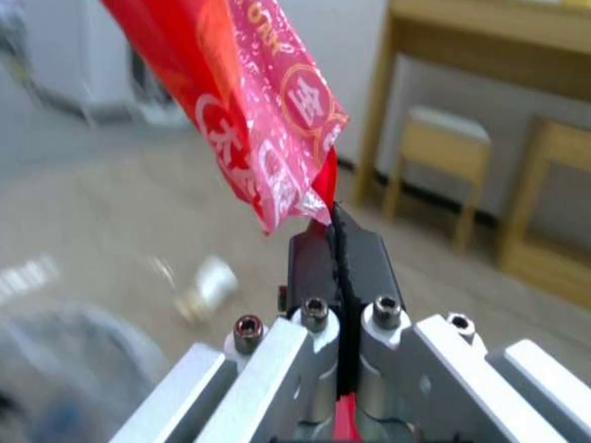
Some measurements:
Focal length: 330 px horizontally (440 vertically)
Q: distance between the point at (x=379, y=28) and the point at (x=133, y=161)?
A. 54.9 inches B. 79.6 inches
A

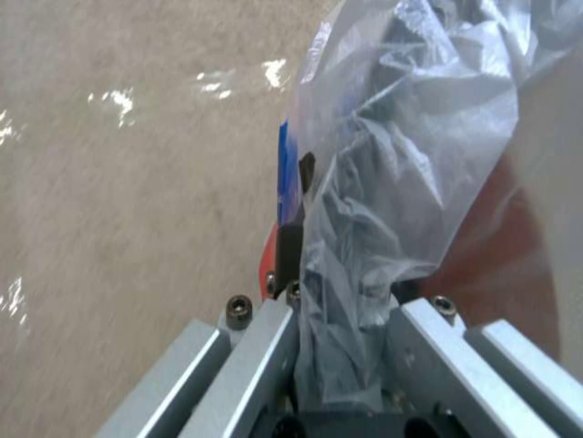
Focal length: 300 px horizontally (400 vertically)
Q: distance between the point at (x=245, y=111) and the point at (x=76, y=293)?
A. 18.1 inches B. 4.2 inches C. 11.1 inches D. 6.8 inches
C

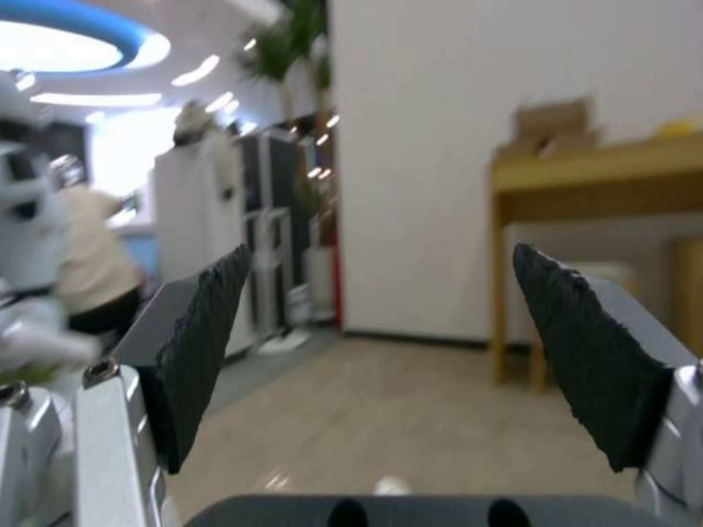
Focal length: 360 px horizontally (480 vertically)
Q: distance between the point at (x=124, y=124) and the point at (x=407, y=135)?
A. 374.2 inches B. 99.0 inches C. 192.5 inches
C

